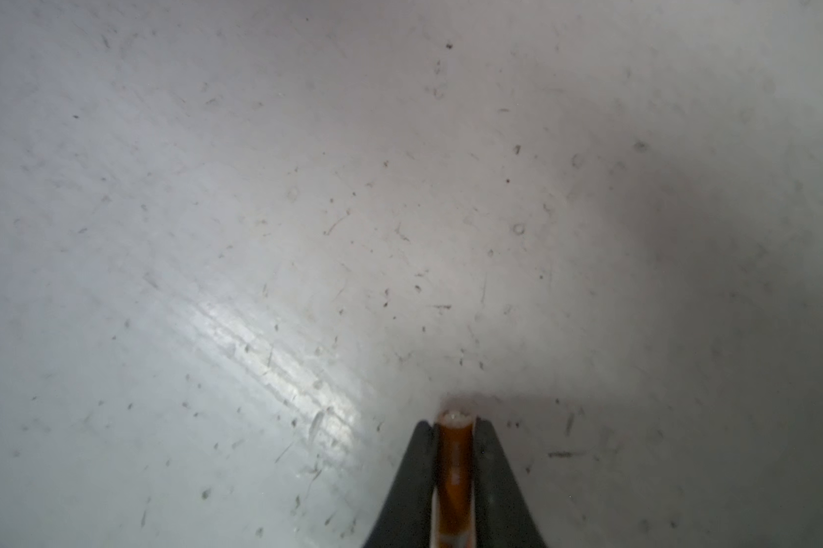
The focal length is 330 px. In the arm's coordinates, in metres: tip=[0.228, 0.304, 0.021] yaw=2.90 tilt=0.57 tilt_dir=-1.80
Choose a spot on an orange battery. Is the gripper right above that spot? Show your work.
Orange battery: pixel (454, 468)
Where the gripper would land: (450, 436)
Offset right in the picture ≈ 0.001 m
Offset up in the picture ≈ -0.004 m
Picture right, in the arm's axes = (cos(yaw), sin(yaw)) = (cos(2.90), sin(2.90)) = (-0.971, 0.239)
Picture up, in the arm's axes = (-sin(yaw), cos(yaw)) = (-0.239, -0.971)
Move = offset right × picture right + offset up × picture up = 0.001 × (-0.971, 0.239) + (-0.004) × (-0.239, -0.971) = (0.000, 0.004) m
Goal = tip + move = (0.228, 0.304) + (0.000, 0.004) = (0.228, 0.308) m
Length of the move = √(0.000² + 0.004²) = 0.004 m
Lined up (within 0.02 m)? 0.004 < 0.02, so yes
